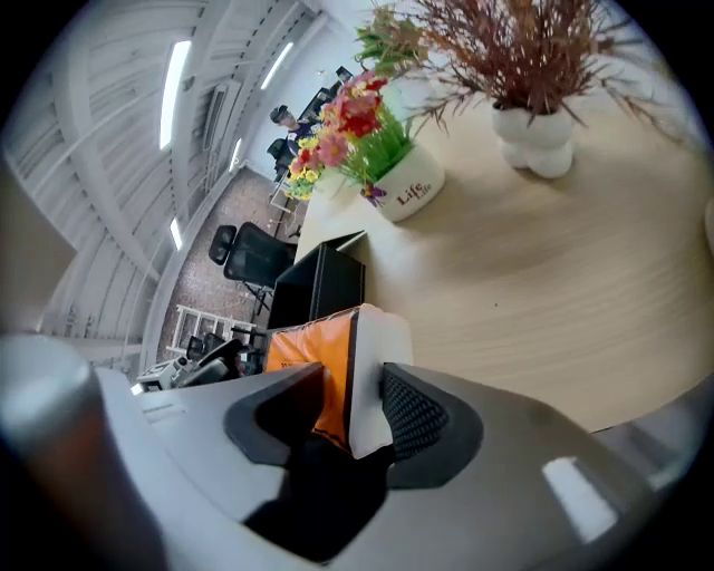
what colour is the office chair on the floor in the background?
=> black
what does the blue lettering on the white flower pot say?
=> the lettering on that pot is actually dark red, not blue, and it reads "life life".
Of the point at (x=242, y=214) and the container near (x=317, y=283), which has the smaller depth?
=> the container near (x=317, y=283)
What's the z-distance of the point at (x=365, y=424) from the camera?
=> about 9.6 cm
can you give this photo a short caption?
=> gripper holding a packet beside a table with potted plants
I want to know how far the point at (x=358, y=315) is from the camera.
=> about 11.5 cm
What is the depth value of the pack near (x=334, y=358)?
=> about 10.9 cm
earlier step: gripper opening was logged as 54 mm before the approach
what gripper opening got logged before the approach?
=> the gripper opening was logged as 54 mm.
